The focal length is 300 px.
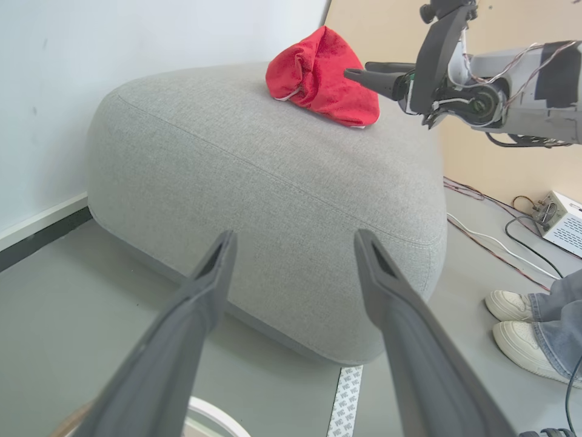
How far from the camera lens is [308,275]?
377mm

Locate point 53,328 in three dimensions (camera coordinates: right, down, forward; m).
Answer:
(-0.363, 0.167, 0.429)

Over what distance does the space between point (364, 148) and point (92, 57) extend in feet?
1.546

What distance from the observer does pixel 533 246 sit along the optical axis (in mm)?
1135

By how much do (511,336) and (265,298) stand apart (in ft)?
2.067

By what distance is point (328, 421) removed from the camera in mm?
453

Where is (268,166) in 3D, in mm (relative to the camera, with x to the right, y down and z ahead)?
(-28, -67, 384)

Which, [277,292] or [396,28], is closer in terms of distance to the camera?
[277,292]

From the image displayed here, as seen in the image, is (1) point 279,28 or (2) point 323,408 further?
(1) point 279,28

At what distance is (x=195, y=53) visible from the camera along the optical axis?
0.703 metres

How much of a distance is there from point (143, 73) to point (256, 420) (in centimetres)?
66.9

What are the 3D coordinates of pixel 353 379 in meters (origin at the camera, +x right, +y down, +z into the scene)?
(0.115, 0.294, 0.522)

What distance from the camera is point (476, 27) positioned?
1.155m

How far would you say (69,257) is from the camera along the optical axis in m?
0.533

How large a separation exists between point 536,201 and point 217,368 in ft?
5.202

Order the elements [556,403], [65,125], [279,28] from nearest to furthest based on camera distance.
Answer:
[65,125] < [556,403] < [279,28]

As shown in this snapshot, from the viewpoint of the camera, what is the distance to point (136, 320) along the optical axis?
0.483 meters

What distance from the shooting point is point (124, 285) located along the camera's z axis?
526 mm

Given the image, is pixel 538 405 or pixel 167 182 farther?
pixel 538 405

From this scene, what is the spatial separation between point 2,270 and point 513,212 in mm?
1772

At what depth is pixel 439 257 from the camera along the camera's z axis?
386 mm

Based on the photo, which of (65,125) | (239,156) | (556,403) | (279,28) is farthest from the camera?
(279,28)

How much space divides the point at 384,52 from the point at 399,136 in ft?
2.866
